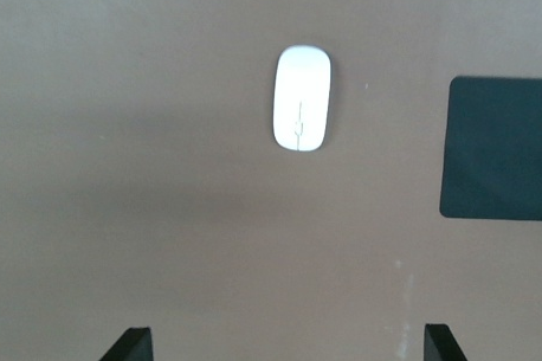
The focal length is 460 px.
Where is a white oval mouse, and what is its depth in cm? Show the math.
Pixel: (304, 69)
Edges: (297, 150), (305, 45)
Span in the image = sqrt((305 - 297)^2 + (150 - 45)^2) = 105 px
Real span ≈ 11.4 cm
Distance from the camera = focal length * real span / span in the image = 460 * 11.4 / 105 = 49.9 cm
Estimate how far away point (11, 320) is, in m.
0.59
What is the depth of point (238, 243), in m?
0.55
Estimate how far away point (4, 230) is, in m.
0.56
